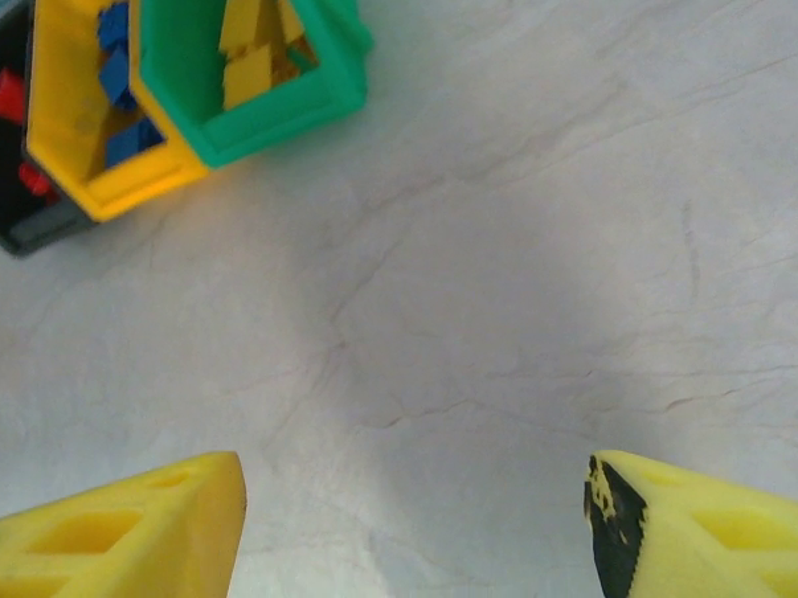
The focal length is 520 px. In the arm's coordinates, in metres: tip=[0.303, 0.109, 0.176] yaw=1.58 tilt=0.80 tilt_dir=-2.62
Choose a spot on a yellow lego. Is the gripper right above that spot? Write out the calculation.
Yellow lego: pixel (250, 28)
Where the gripper would land: (577, 426)
Offset right in the picture ≈ -0.175 m
Offset up in the picture ≈ 0.247 m
Picture right, in the arm's axes = (cos(yaw), sin(yaw)) = (cos(1.58), sin(1.58)) = (-0.009, 1.000)
Picture up, in the arm's axes = (-sin(yaw), cos(yaw)) = (-1.000, -0.009)
Move = offset right × picture right + offset up × picture up = -0.175 × (-0.009, 1.000) + 0.247 × (-1.000, -0.009) = (-0.245, -0.177) m
New position = tip + move = (0.303, 0.109) + (-0.245, -0.177) = (0.058, -0.068) m
Distance to move = √((-0.245)² + (-0.177)²) = 0.302 m
Lined up (within 0.02 m)? 0.302 ≥ 0.02, so no
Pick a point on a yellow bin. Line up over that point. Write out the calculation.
Yellow bin: pixel (72, 121)
Where the gripper would land: (577, 426)
Offset right in the picture ≈ -0.335 m
Offset up in the picture ≈ 0.217 m
Picture right, in the arm's axes = (cos(yaw), sin(yaw)) = (cos(1.58), sin(1.58)) = (-0.009, 1.000)
Picture up, in the arm's axes = (-sin(yaw), cos(yaw)) = (-1.000, -0.009)
Move = offset right × picture right + offset up × picture up = -0.335 × (-0.009, 1.000) + 0.217 × (-1.000, -0.009) = (-0.214, -0.337) m
New position = tip + move = (0.303, 0.109) + (-0.214, -0.337) = (0.089, -0.228) m
Distance to move = √((-0.214)² + (-0.337)²) = 0.399 m
Lined up before the move (within 0.02 m)? 0.399 ≥ 0.02, so no
